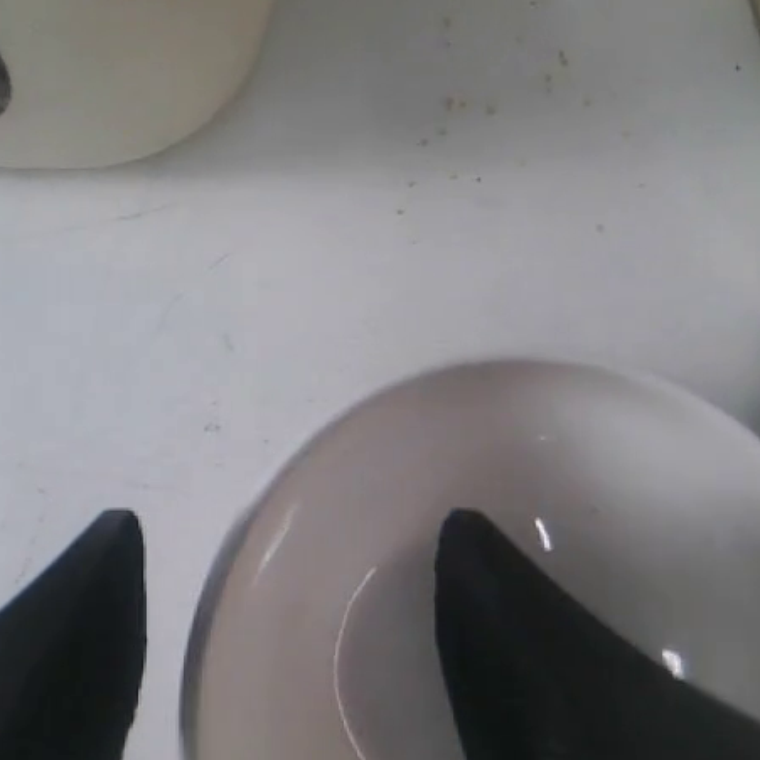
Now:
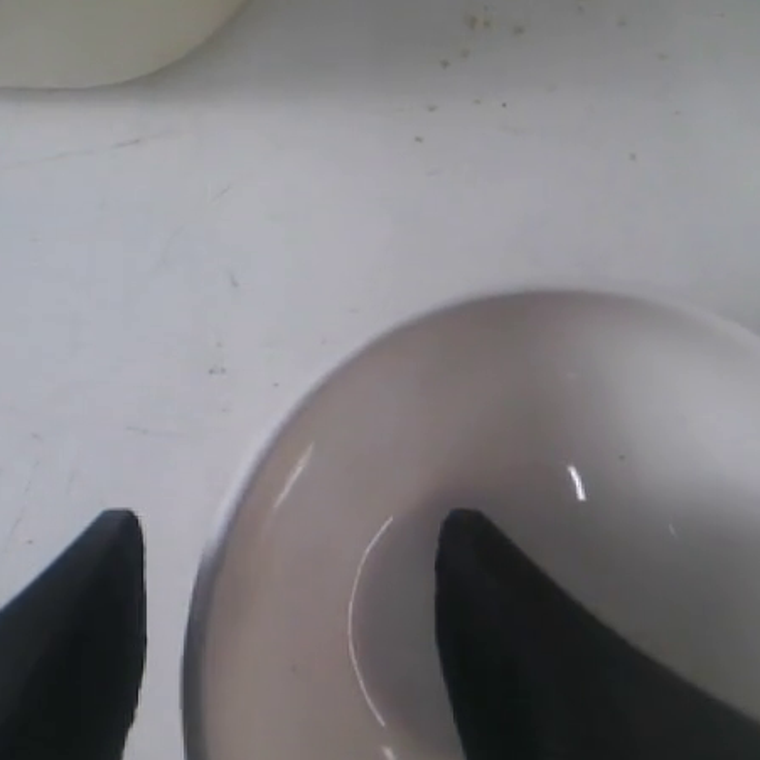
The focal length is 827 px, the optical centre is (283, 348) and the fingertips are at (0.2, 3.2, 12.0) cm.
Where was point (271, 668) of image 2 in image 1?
[260, 704]
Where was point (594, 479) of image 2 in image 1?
[560, 531]
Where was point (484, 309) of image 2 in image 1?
[465, 374]
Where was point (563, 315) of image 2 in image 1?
[533, 382]
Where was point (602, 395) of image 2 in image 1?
[567, 453]
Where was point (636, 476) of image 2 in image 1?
[605, 526]
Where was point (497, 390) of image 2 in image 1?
[473, 447]
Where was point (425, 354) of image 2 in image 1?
[410, 414]
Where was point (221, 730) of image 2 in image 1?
[213, 754]
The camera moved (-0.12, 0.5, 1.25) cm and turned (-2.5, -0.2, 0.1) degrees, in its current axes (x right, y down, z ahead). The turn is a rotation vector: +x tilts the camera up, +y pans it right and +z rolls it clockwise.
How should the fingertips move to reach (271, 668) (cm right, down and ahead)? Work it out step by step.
Same point in image 1: (260, 704)
Lens distortion: small
Corrected for the turn = (260, 704) rotated by (2.5, 0.2, -0.1) degrees = (264, 662)
Shift in x = 264 - 271 = -7 px, too small to triangulate
Depth: about 13.5 cm
Right of the camera = (x - centre x) * depth / focal length = (271 - 283) * 13.5 / 827 = -0.2 cm
Down from the camera = (y - centre y) * depth / focal length = (668 - 348) * 13.5 / 827 = 5.2 cm
From the fingertips = (right, down, depth) - fingertips = (-0.2, 5.2, 13.5) - (0.2, 3.2, 12.0) = (-0.4, 2.0, 1.5) cm
Would closing now pinch that exact spot? no
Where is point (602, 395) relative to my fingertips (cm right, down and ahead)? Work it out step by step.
Same point in image 1: (567, 453)
Lens distortion: small
Corrected for the turn = (567, 453) rotated by (2.5, 0.2, -0.1) degrees = (569, 416)
Shift in x = 569 - 602 = -33 px
Pixels from centre = 569 - 283 = 286 px
Depth = (focal length * move right - pixels from centre * move ahead) / shift = (827 * (-0.12) - 286 * 1.25) / (-33) = (-99.24 - 357.5) / (-33) = -456.74 / (-33) = 13.8 cm
Right of the camera = (x - centre x) * depth / focal length = (602 - 283) * 13.8 / 827 = 5.3 cm
Down from the camera = (y - centre y) * depth / focal length = (395 - 348) * 13.8 / 827 = 0.8 cm
From the fingertips = (right, down, depth) - fingertips = (5.3, 0.8, 13.8) - (0.2, 3.2, 12.0) = (5.1, -2.4, 1.8) cm
Would closing now pinch that exact spot? no
